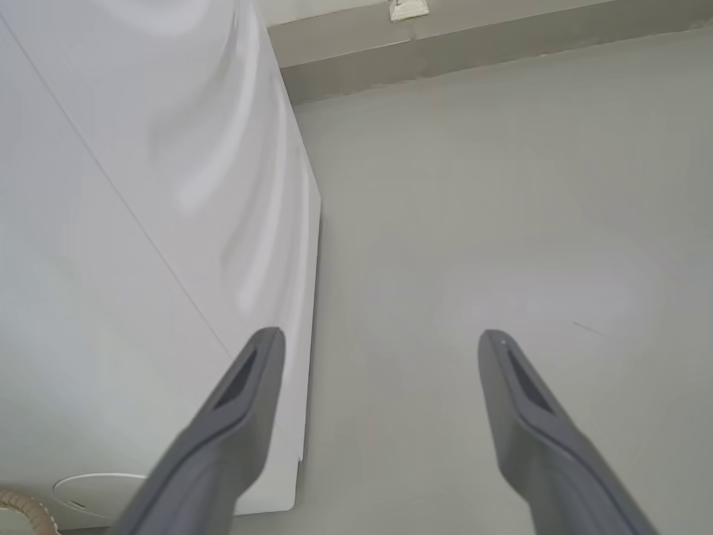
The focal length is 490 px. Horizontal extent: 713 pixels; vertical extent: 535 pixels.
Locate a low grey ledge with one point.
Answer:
(627, 14)

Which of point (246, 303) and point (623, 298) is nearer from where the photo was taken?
point (246, 303)

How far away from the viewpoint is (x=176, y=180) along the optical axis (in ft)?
0.954

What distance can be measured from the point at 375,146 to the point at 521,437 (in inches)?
32.86

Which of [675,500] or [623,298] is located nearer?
[675,500]

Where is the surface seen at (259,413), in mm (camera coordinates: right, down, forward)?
(-17, 26, 86)

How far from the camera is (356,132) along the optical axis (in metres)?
0.926

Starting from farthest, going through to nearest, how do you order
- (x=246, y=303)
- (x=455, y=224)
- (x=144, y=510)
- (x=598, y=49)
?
(x=598, y=49) > (x=455, y=224) > (x=246, y=303) > (x=144, y=510)

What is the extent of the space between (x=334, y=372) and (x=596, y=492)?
0.506 metres

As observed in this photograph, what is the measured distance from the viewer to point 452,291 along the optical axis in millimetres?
614

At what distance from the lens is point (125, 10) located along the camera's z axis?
26.6 cm

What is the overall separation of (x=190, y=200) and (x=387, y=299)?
36.0cm

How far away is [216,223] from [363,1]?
0.924 metres

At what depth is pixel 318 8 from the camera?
3.599ft

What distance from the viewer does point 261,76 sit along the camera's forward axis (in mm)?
513

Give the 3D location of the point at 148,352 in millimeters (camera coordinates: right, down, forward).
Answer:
(-111, 45, 259)

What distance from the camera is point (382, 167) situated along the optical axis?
2.724 ft

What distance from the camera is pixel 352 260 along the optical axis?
68.8 cm
